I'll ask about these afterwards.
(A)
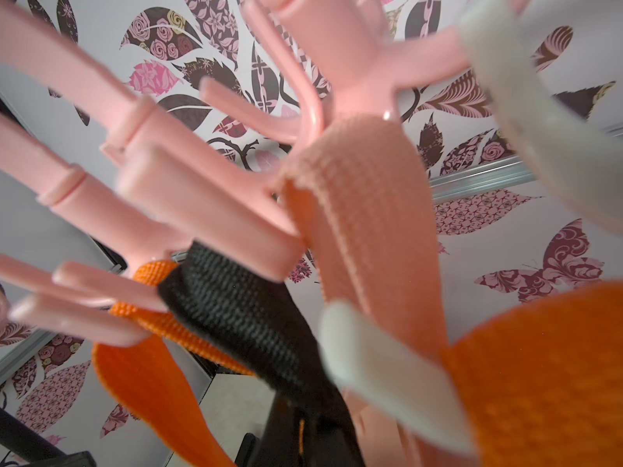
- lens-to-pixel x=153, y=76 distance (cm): 44
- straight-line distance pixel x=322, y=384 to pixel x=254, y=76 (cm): 43
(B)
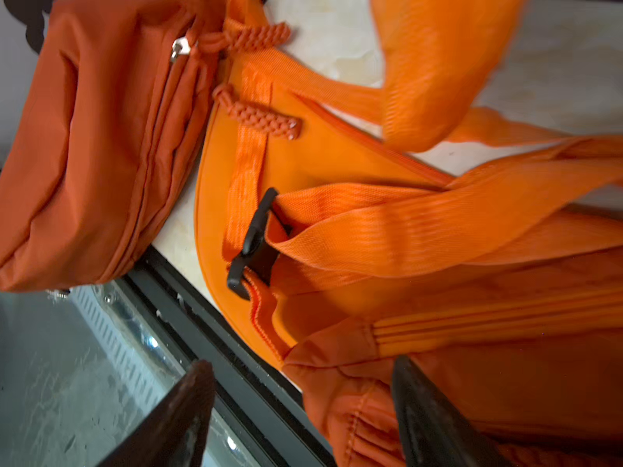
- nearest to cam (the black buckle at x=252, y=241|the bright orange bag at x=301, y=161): black buckle
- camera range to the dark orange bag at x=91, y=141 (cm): 18
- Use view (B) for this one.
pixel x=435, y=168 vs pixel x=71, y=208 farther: pixel x=71, y=208
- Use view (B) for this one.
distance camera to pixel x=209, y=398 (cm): 10
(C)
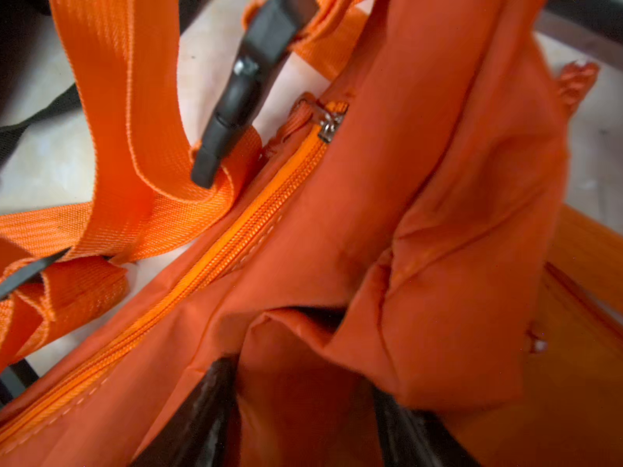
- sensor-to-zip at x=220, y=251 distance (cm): 12
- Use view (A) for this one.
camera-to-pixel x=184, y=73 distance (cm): 42
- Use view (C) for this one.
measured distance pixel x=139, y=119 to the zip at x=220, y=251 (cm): 6
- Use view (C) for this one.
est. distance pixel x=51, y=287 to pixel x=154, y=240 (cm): 4
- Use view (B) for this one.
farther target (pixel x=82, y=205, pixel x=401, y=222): pixel x=82, y=205
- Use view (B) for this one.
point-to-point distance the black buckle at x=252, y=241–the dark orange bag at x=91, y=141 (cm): 14
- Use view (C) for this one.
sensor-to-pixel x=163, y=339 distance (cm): 12
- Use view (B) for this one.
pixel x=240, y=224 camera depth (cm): 22
